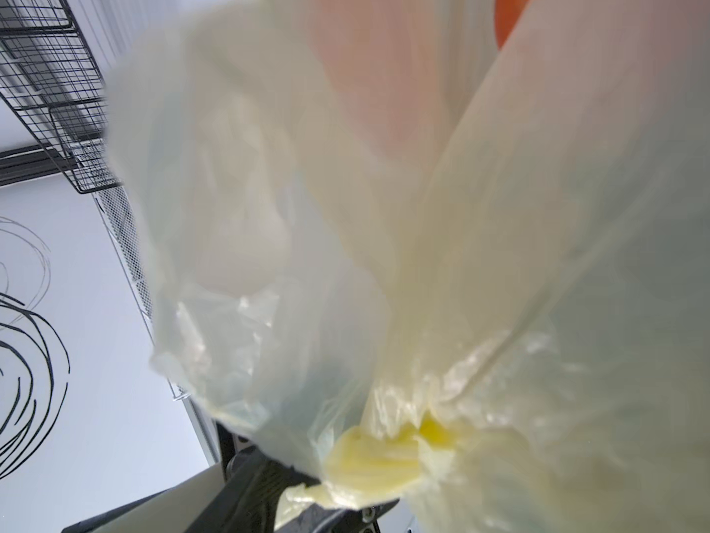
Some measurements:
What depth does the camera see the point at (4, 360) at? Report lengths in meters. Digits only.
0.605
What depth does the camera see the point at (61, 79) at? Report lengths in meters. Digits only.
0.550
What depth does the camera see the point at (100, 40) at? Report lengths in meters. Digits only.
0.561
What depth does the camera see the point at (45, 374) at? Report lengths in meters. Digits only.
0.612
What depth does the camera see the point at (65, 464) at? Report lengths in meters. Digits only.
0.588
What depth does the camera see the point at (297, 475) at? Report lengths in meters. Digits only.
0.106
